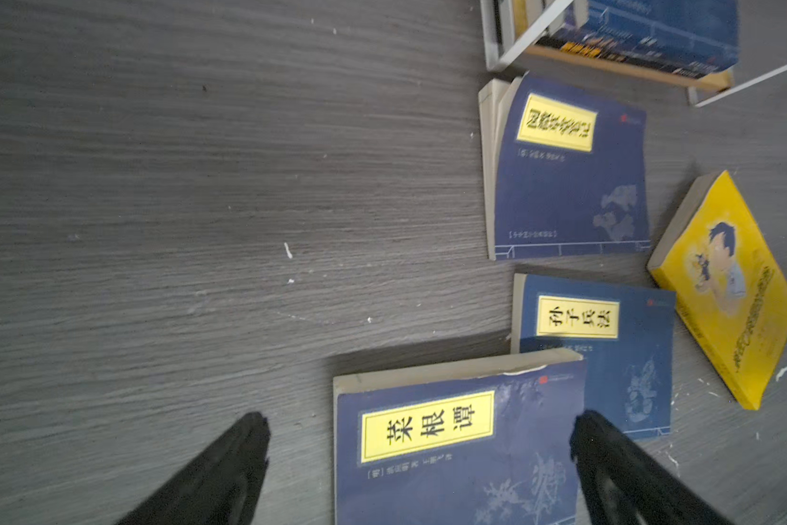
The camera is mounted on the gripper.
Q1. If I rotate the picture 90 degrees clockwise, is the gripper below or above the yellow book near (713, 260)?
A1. Above

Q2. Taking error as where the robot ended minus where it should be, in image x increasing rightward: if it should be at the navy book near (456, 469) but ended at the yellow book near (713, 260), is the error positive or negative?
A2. Positive

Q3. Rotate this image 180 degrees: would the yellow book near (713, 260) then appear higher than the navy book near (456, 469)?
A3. No

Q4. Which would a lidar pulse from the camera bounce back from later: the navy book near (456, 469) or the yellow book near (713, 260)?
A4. The yellow book

